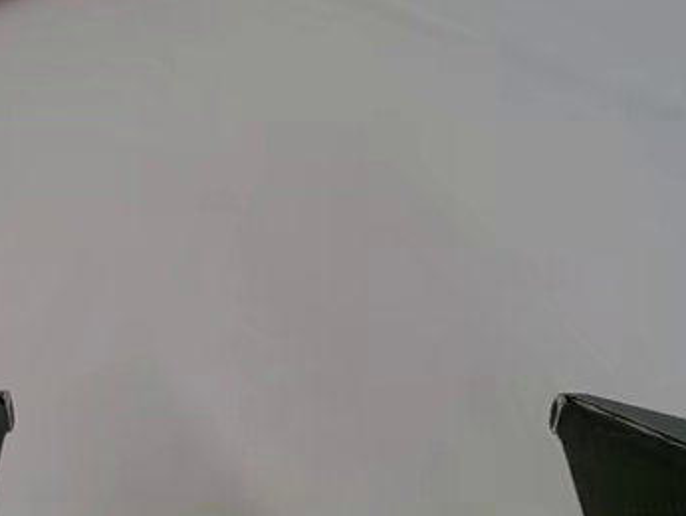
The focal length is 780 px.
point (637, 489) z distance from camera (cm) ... 8.5
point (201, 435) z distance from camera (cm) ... 14.7
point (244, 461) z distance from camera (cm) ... 14.5
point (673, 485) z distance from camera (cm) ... 7.8
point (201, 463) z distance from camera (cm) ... 14.2
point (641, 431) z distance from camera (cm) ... 8.5
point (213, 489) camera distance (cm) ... 13.8
